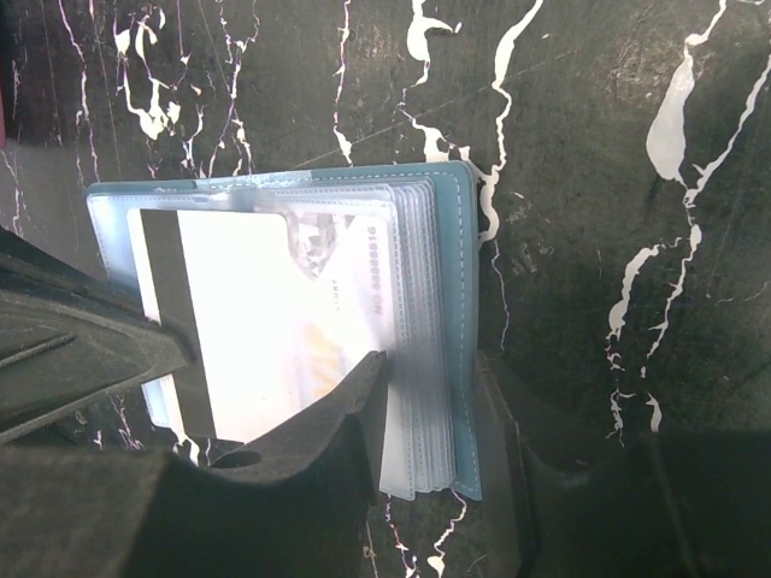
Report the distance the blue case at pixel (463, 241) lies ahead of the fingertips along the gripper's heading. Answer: 2.1cm
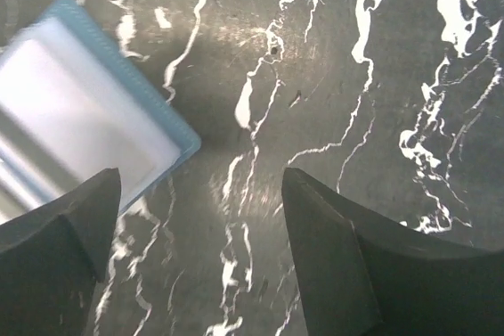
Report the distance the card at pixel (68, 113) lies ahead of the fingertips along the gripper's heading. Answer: 4.9cm
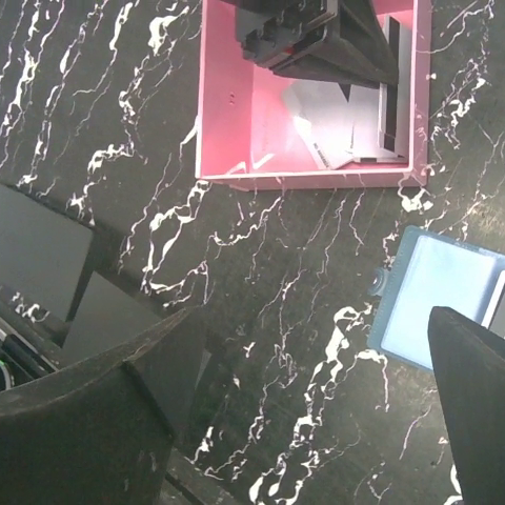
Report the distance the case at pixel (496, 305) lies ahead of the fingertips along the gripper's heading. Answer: 10.3cm
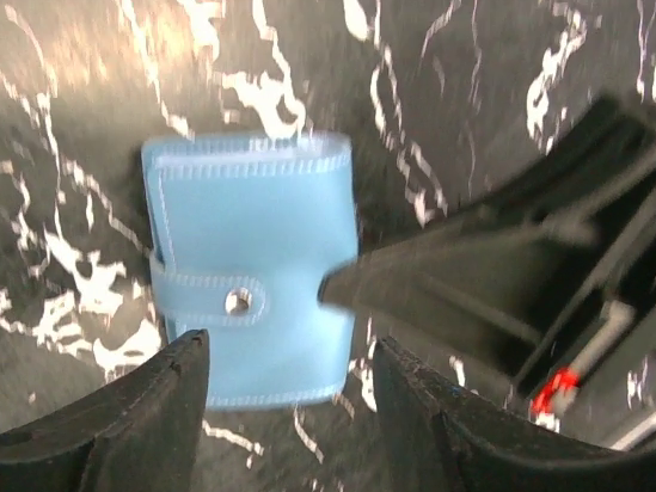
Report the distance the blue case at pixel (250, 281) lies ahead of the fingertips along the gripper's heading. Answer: 4.0cm
